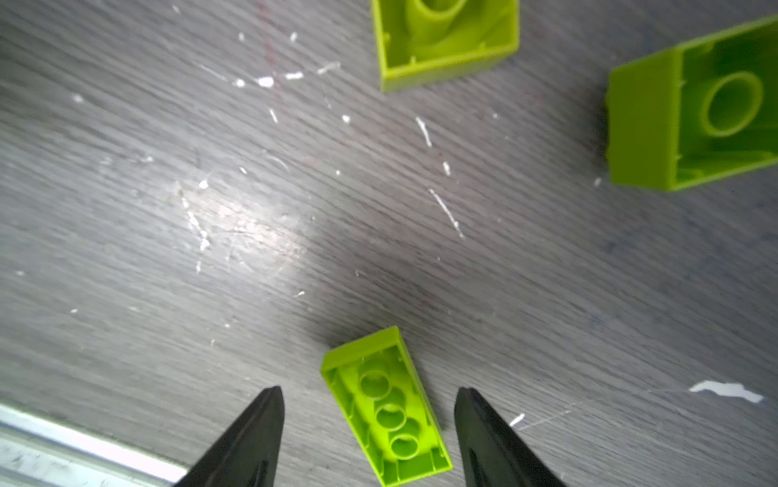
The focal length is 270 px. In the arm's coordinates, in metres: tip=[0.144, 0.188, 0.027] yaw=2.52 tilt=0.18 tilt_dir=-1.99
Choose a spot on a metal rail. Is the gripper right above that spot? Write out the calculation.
Metal rail: at (63, 442)
Where the gripper would land: (378, 383)
Gap right in the picture ≈ -0.152 m
Gap up in the picture ≈ -0.047 m
Picture right, in the arm's axes = (cos(yaw), sin(yaw)) = (cos(2.52), sin(2.52)) = (-0.813, 0.582)
Picture up, in the arm's axes = (-sin(yaw), cos(yaw)) = (-0.582, -0.813)
Move = gap right · picture right + gap up · picture up = -0.152 · (-0.813, 0.582) + (-0.047) · (-0.582, -0.813) = (0.151, -0.050) m
New position = tip + move = (0.144, 0.188) + (0.151, -0.050) = (0.295, 0.138) m
Length of the move = √(0.151² + (-0.050)²) = 0.159 m
Lined up (within 0.02 m)? 0.159 ≥ 0.02, so no
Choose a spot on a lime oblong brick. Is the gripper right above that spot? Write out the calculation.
Lime oblong brick: at (385, 409)
Where the gripper would land: (378, 383)
Gap right in the picture ≈ 0.003 m
Gap up in the picture ≈ -0.015 m
Picture right, in the arm's axes = (cos(yaw), sin(yaw)) = (cos(2.52), sin(2.52)) = (-0.813, 0.582)
Picture up, in the arm's axes = (-sin(yaw), cos(yaw)) = (-0.582, -0.813)
Move = gap right · picture right + gap up · picture up = 0.003 · (-0.813, 0.582) + (-0.015) · (-0.582, -0.813) = (0.006, 0.014) m
New position = tip + move = (0.144, 0.188) + (0.006, 0.014) = (0.150, 0.202) m
Length of the move = √(0.006² + 0.014²) = 0.015 m
Lined up (within 0.02 m)? 0.015 < 0.02, so yes
